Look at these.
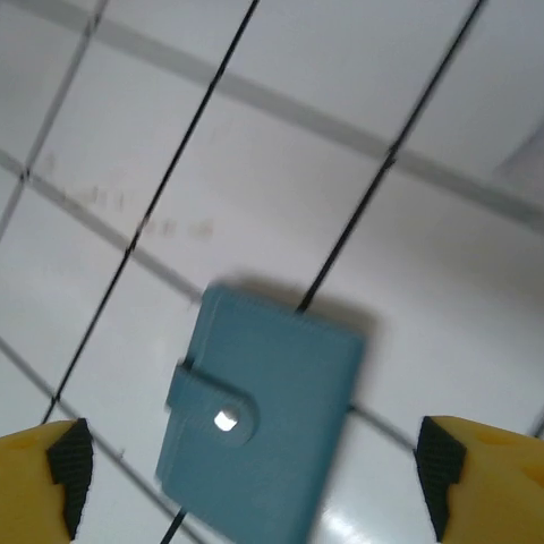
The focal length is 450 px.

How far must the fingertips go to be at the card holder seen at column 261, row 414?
approximately 10.4 centimetres

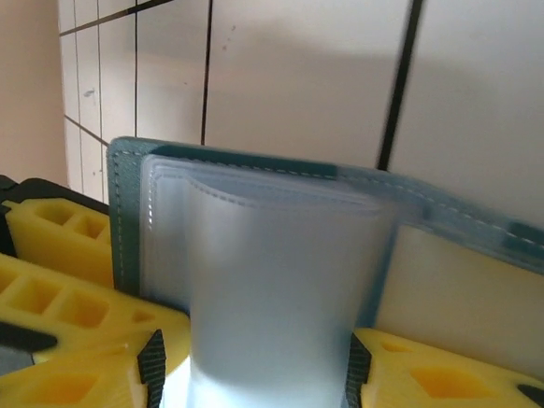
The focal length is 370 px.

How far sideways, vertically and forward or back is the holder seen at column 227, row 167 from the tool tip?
0.6 centimetres left, 4.4 centimetres up, 1.1 centimetres forward

